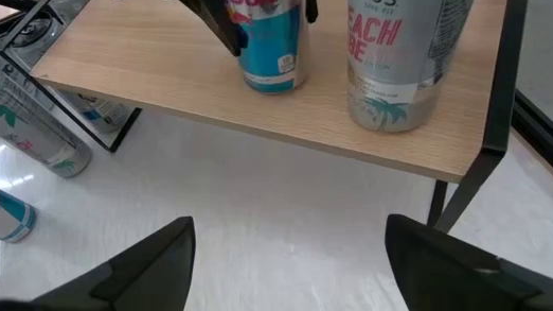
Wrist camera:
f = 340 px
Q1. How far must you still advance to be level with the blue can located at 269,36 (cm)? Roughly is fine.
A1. Approximately 14 cm.

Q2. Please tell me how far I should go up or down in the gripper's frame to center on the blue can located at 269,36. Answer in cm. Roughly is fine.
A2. 6 cm up.

